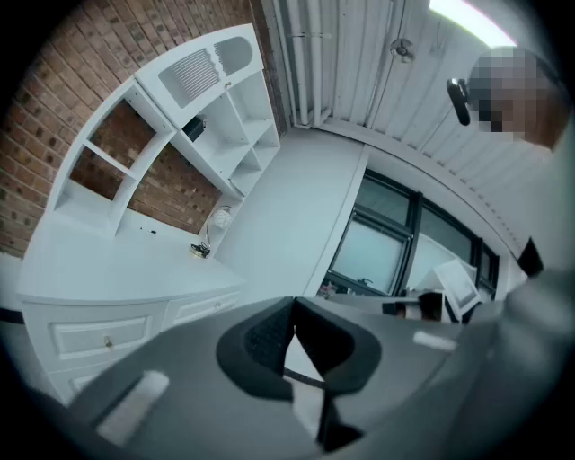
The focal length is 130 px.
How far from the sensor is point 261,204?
1.40 m

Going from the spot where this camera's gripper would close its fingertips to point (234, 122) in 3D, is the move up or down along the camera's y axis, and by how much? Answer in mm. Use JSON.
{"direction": "up", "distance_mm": 716}

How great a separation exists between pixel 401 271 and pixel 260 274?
62.97 inches

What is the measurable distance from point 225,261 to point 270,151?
116.2 cm

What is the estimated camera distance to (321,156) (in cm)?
150.6

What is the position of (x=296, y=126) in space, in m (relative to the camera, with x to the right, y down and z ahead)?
(0.077, -1.329, 1.486)

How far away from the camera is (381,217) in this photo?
148.8 centimetres

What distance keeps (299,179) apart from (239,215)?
0.76 meters

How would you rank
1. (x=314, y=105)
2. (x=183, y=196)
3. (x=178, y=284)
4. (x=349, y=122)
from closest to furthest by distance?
(x=178, y=284)
(x=183, y=196)
(x=314, y=105)
(x=349, y=122)

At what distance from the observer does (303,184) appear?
141.5cm

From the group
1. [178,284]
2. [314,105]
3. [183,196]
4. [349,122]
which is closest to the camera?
[178,284]

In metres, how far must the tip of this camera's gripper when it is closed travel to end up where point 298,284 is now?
1.13

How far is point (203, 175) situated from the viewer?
3.007 ft

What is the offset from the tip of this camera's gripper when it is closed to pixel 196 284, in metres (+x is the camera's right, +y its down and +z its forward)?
(-0.394, 0.169, 0.357)

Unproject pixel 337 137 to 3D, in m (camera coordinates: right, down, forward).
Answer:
(0.631, -1.255, 1.586)

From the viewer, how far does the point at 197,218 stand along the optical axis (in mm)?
1031

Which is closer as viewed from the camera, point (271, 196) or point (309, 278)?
point (309, 278)

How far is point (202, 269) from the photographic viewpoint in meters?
0.64

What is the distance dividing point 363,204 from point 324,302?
6.475 feet

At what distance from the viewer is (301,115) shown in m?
1.30

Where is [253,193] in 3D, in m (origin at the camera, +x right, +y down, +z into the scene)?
(-0.412, -0.406, 1.451)

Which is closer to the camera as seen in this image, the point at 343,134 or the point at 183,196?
the point at 183,196

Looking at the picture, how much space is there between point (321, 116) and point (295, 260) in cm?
171.7

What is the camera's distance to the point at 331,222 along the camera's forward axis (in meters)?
1.28

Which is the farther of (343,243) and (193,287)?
(343,243)

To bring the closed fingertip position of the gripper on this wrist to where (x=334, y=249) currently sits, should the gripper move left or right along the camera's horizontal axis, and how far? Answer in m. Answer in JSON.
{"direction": "right", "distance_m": 0.391}

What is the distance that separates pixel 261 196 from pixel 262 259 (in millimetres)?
670
